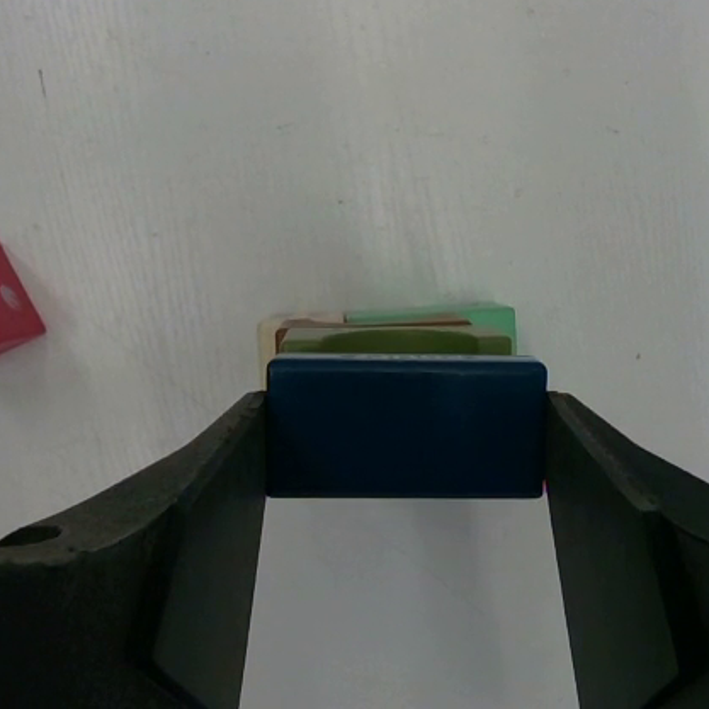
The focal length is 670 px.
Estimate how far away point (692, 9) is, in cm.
25.9
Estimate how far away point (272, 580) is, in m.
0.260
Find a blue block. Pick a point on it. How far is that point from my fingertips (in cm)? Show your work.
Where the fingertips would meet: at (413, 392), depth ≈ 14.9 cm
Blue block: at (359, 424), depth ≈ 13.7 cm
Ahead = object depth - fingertip depth = 13.7 - 14.9 = -1.2 cm
Right of the fingertips ≈ -1.1 cm
Down from the fingertips ≈ 0.5 cm
Total distance = sqrt(ahead^2 + right^2 + down^2) = sqrt((-1.2)^2 + (-1.1)^2 + 0.5^2) = 1.7 cm
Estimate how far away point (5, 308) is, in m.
0.223
